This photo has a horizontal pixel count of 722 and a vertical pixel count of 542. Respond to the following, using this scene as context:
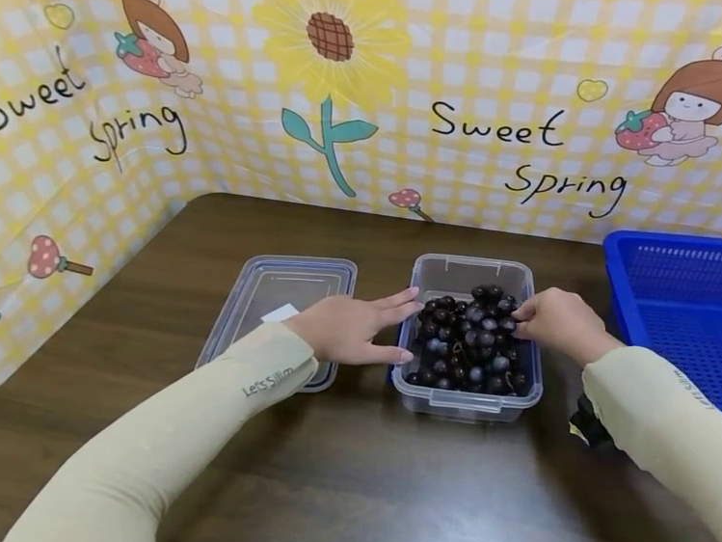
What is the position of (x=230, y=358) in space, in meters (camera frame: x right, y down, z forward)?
(-0.102, 0.077, 0.404)

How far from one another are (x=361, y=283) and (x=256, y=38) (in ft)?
1.148

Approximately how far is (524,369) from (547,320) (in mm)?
72

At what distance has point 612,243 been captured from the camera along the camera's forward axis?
521 mm

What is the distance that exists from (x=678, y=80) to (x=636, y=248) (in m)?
0.217

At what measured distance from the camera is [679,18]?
39.5 centimetres

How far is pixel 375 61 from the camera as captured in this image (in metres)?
0.512

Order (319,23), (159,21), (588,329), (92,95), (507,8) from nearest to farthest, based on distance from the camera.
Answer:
(588,329), (507,8), (319,23), (159,21), (92,95)

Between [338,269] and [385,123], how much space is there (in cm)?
22.2

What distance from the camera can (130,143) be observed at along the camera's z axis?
2.296 feet

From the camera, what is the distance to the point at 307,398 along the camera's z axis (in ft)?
1.689

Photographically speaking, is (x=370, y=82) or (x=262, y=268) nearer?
(x=370, y=82)

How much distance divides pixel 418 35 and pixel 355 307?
316 mm

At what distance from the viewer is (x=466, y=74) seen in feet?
1.607

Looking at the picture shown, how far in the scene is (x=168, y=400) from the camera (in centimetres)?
37.1

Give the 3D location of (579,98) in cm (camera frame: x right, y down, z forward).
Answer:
(23.8, -21.0, 47.6)

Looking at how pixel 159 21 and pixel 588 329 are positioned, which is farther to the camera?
pixel 159 21

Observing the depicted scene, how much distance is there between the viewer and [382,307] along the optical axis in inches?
19.36

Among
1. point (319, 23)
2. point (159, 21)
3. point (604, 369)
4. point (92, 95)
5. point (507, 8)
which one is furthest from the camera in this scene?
point (92, 95)

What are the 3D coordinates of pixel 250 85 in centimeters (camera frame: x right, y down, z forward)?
(-13.5, -25.5, 59.6)

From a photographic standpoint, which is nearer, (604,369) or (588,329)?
(604,369)

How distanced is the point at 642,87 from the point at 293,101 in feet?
1.361

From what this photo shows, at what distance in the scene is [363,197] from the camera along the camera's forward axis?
714mm
